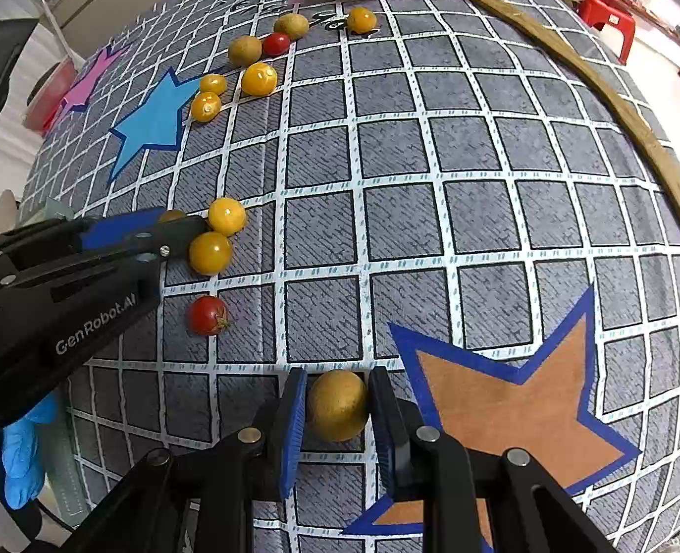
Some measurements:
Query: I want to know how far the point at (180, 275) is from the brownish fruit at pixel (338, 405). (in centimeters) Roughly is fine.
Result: 11 cm
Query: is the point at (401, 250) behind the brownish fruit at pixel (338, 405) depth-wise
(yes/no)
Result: yes
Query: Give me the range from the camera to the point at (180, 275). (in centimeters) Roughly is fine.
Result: 15 cm
